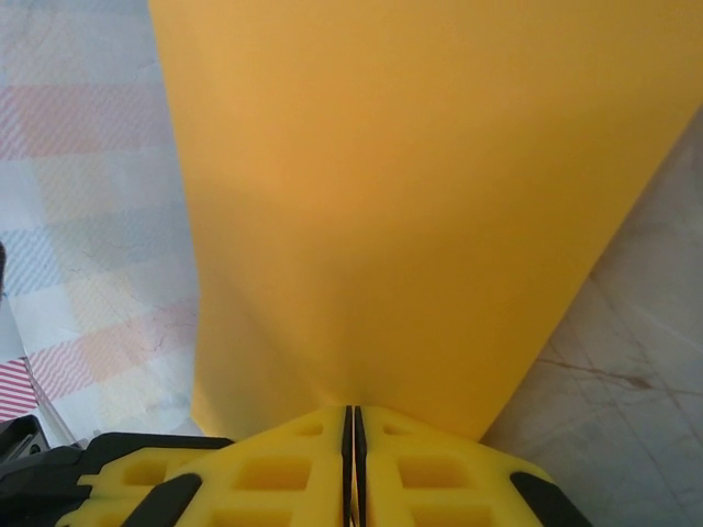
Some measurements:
From the camera, how far is the spot at pixel (71, 495) in cm? Number only. Answer: 9.7
Let me check the distance from the spot at pixel (659, 363) to the spot at pixel (601, 424). In cm, please. Number only. Answer: 1.3
What depth does the camera see the spot at pixel (601, 424) at in cm? Number only. Answer: 6.3
If I drew a straight line from the spot at pixel (143, 484) to the spot at pixel (78, 215), how long would it be in cm? Number only. Answer: 16.0
So how far away from us is the spot at pixel (218, 223) in this picture in cm? Number only. Answer: 12.1
Tell me if the spot at pixel (85, 504) is nearer to the camera than 20 centimeters. Answer: Yes
please estimate depth for the spot at pixel (78, 215)
In cm, please. Number only. Answer: 21.7
